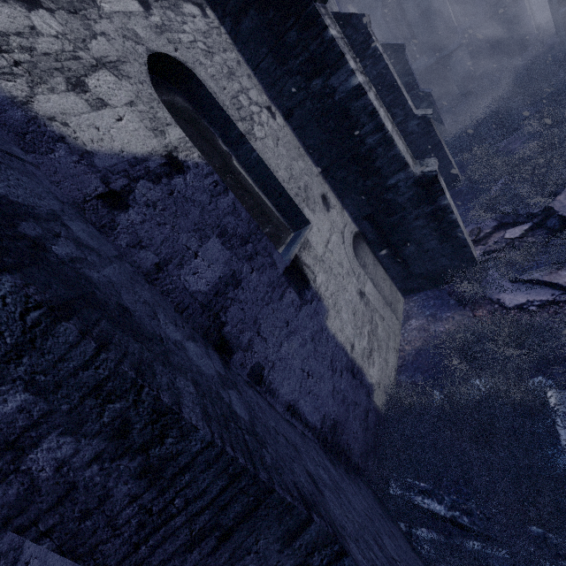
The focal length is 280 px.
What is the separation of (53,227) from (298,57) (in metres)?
4.20

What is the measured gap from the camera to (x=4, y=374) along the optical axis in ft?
2.78

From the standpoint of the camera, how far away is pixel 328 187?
16.5 feet

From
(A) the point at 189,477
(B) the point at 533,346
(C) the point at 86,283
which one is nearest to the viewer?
(A) the point at 189,477

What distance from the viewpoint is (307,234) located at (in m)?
4.05

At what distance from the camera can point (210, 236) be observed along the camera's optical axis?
9.09 ft

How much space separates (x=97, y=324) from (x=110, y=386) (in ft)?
0.80

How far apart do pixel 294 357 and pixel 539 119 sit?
965 centimetres

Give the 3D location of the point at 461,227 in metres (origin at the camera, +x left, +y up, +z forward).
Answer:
(-3.00, 0.93, 4.77)

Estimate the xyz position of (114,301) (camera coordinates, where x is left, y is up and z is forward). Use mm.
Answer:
(810, -87, 1361)

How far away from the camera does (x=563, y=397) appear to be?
9.83 feet

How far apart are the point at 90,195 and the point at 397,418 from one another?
426 cm

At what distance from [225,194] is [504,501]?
13.3 feet

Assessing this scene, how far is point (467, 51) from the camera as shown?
44.7 feet

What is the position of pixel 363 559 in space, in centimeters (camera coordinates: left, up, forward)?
(-41, -142, 145)

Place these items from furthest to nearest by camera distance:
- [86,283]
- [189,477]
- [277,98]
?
[277,98] → [86,283] → [189,477]

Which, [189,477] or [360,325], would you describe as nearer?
[189,477]

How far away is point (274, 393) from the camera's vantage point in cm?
276

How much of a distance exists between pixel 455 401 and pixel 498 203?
15.1 ft

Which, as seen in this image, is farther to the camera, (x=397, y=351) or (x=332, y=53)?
(x=397, y=351)

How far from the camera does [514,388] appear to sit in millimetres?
3391

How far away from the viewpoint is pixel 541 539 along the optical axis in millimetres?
2395

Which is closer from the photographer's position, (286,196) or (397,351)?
(286,196)
